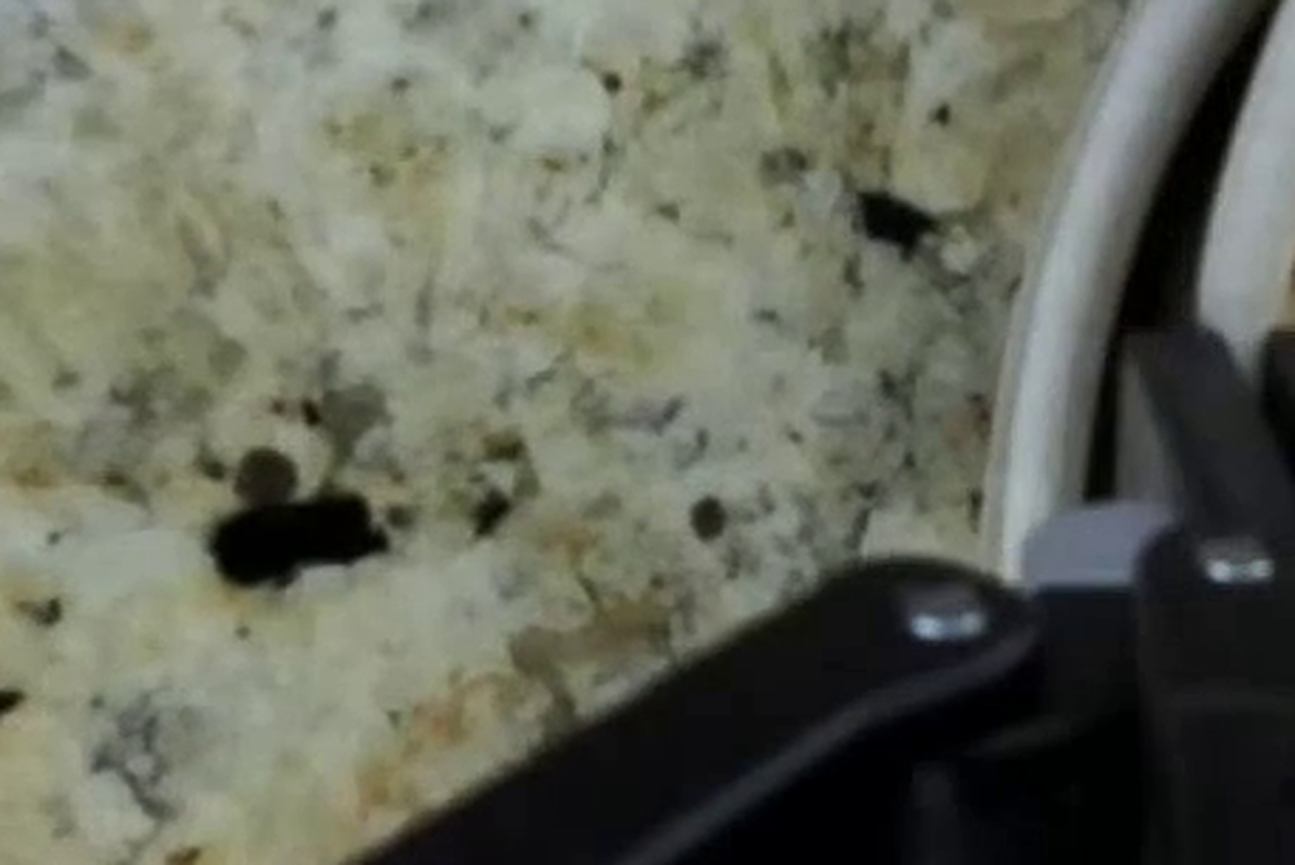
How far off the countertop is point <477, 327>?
0.000 m
